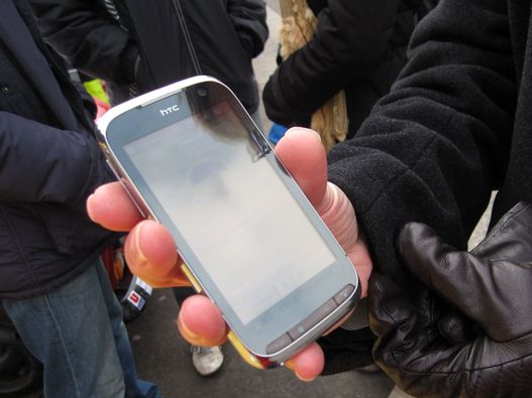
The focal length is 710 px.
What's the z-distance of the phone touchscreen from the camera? Approx. 0.27 meters.
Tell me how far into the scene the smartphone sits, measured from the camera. Approx. 0.27 meters.
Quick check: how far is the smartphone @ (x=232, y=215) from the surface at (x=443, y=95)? Approx. 0.10 meters.
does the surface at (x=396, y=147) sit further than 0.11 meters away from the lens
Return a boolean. True
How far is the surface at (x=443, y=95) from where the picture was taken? Approx. 0.29 meters.
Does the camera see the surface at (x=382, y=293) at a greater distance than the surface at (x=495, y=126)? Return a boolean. False
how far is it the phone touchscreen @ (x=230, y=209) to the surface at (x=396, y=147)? Approx. 0.07 meters.
